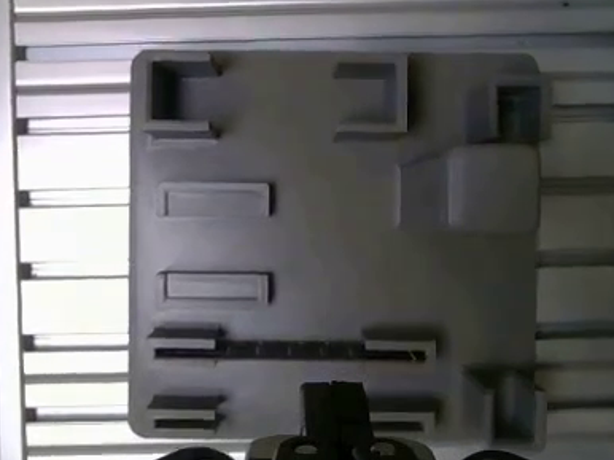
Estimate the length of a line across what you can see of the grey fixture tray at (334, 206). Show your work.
True size ≈ 21.4 cm
Edge pixels: (132, 243), (535, 250)
Size in pixels = √((535 − 132)² + (250 − 243)²) = 403 px
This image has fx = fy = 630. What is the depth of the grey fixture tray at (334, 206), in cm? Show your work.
Distance = focal length × true size / size in pixels = 630 × 21.4 / 403 = 33.5 cm
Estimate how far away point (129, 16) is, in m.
0.339
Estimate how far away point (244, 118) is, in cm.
33.2
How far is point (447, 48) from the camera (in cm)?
33.9
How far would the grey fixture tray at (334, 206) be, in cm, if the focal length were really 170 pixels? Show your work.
Distance = focal length × true size / size in pixels = 170 × 21.4 / 403 = 9.0 cm
